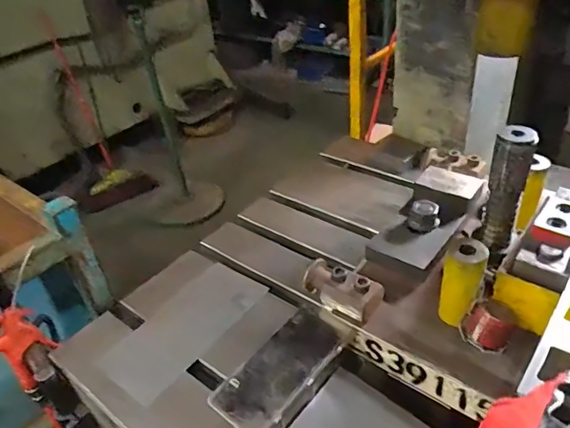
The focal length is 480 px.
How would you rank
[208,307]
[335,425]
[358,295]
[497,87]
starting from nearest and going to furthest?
[335,425] → [358,295] → [208,307] → [497,87]

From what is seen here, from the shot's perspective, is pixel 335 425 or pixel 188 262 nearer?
pixel 335 425

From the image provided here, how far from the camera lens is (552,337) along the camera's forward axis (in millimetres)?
406

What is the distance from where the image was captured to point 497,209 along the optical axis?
53.1cm

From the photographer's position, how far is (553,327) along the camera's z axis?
41.4cm

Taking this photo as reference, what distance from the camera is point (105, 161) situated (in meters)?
2.780

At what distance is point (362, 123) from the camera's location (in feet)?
4.393

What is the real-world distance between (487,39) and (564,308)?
24.8cm

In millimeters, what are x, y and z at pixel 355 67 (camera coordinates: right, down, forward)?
(182, -375, 1236)

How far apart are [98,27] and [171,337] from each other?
1740mm

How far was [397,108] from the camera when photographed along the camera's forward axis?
1.077 metres

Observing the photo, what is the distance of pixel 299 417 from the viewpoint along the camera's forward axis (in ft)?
1.640

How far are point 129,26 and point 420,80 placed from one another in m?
1.598

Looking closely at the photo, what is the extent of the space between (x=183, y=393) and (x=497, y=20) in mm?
593

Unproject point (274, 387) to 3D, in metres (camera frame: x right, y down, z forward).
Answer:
(-0.011, 0.181, 0.503)

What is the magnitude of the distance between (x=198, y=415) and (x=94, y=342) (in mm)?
195

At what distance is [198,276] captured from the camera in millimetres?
817

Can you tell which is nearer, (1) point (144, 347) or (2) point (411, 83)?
(1) point (144, 347)

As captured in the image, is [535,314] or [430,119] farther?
[430,119]

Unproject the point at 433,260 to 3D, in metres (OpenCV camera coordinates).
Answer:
(0.181, 0.056, 0.585)

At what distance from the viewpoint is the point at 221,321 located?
0.749 metres

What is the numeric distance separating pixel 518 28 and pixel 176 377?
0.586m

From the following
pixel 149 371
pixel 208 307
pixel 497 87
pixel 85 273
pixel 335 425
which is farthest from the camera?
pixel 497 87
